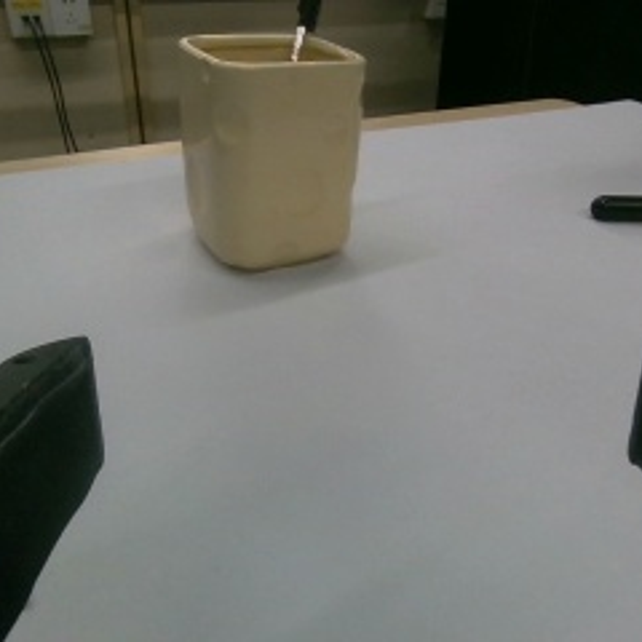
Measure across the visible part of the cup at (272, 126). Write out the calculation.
Real span ≈ 13.3 cm
Opposite edges: (272, 36), (272, 266)
Apparent span = 266 - 36 = 230 px
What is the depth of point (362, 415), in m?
0.236
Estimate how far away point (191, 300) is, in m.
0.300
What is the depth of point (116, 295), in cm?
30.2
